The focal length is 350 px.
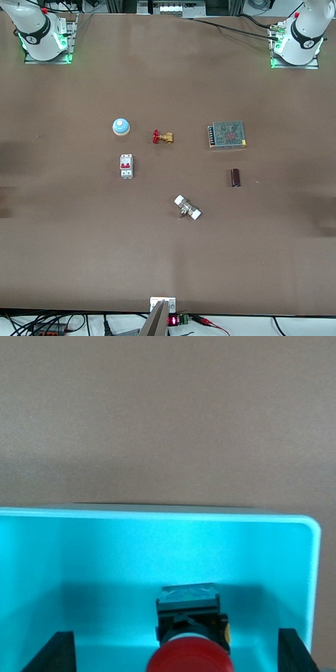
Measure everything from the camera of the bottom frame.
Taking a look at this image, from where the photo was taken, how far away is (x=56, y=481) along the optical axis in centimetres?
21.4

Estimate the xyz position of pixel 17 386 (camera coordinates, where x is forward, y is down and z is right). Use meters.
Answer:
(0.208, -0.068, -0.087)

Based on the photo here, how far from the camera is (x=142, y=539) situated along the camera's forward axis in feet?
0.70

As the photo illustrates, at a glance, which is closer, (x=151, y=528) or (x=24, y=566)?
(x=24, y=566)

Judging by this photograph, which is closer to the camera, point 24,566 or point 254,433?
point 24,566

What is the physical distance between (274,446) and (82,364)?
4.84 inches

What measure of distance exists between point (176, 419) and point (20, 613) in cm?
13.3

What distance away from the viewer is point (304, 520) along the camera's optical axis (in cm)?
13.8

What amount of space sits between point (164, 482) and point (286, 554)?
8.4 centimetres

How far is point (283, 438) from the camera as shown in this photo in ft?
0.67

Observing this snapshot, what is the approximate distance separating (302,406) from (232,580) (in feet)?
0.38

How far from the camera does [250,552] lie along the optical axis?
0.21 m

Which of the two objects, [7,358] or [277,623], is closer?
[277,623]

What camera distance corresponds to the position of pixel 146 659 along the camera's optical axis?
214 mm

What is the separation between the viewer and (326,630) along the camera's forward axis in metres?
0.22

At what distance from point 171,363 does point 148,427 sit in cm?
3.9

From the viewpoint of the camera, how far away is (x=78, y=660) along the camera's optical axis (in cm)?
21.2

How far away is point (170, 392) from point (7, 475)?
4.30 inches

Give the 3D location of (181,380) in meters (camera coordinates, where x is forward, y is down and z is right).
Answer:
(0.202, -0.072, 0.008)

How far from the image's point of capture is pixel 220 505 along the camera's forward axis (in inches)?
8.27

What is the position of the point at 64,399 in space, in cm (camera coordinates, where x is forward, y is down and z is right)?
(20.8, -6.1, -6.0)
